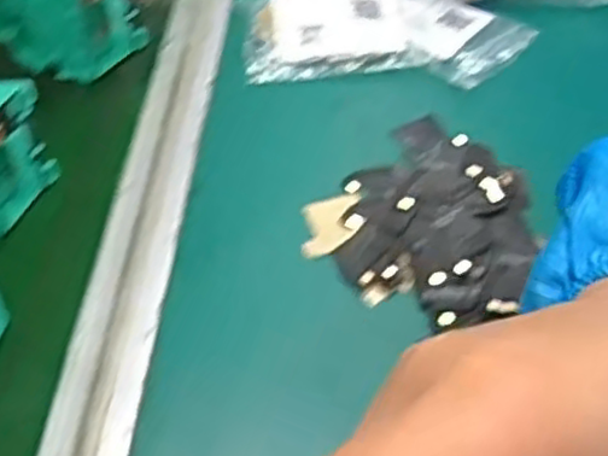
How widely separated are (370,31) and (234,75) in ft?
0.30

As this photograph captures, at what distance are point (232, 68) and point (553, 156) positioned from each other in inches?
11.21

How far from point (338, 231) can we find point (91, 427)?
14.8 cm

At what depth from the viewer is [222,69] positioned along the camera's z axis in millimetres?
499

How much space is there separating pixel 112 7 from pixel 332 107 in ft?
0.48

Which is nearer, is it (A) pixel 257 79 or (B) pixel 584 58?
(A) pixel 257 79

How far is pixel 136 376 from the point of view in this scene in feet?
1.27

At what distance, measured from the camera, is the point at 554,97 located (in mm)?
601

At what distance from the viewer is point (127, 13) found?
0.49m

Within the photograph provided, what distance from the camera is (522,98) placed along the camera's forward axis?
0.60 meters

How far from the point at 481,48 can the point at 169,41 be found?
0.20m

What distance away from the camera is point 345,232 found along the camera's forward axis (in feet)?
1.42

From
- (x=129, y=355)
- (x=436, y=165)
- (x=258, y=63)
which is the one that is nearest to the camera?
(x=129, y=355)

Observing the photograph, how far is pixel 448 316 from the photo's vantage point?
403mm

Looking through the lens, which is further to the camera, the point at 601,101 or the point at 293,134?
the point at 601,101

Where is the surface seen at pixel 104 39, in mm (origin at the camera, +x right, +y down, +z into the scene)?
(-121, -115, 498)

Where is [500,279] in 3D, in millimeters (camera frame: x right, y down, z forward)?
(98, 24, 416)

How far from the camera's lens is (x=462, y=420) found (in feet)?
0.56

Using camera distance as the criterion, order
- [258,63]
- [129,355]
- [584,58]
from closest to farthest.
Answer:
[129,355]
[258,63]
[584,58]

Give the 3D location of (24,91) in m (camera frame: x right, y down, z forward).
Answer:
(-0.135, -0.067, 0.401)

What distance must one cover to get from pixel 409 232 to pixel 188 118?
0.15 m

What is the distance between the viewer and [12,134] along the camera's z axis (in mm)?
410

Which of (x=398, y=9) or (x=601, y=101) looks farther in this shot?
(x=601, y=101)
